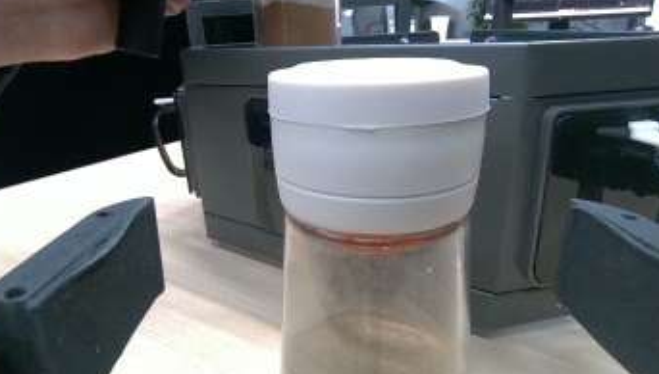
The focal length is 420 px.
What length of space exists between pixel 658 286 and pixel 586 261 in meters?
0.015

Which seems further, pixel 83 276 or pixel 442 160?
pixel 442 160

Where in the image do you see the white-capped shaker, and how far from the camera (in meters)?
[376, 232], 0.097 meters

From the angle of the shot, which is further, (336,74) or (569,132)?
(569,132)

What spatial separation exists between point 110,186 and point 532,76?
41.7 cm

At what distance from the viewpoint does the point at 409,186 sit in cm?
9.3

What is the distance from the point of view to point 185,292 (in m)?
0.253

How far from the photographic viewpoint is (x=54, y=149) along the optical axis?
1.282m

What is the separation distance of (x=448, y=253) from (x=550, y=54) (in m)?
0.100

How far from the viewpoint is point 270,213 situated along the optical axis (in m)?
0.264

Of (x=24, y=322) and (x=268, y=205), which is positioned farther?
(x=268, y=205)

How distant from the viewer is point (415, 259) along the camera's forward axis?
0.101 m

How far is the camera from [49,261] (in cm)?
6.6

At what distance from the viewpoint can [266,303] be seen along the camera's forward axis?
24.1 cm

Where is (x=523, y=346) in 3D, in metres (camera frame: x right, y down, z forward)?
(0.094, 0.077, 0.205)

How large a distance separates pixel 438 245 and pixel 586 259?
3.1cm

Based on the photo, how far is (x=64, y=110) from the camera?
4.245 feet

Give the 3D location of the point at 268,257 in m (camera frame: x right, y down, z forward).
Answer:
(-0.041, 0.047, 0.281)
